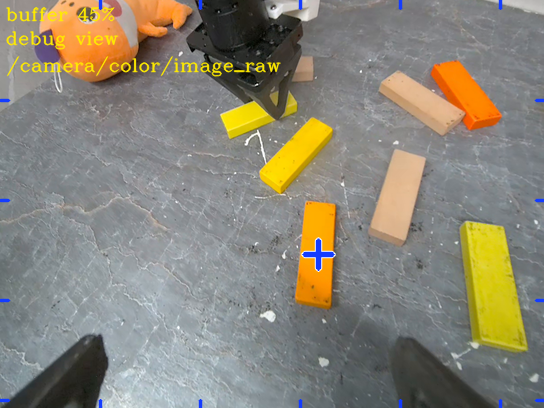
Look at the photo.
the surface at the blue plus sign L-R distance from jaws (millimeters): right 55
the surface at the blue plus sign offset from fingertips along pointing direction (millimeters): 143
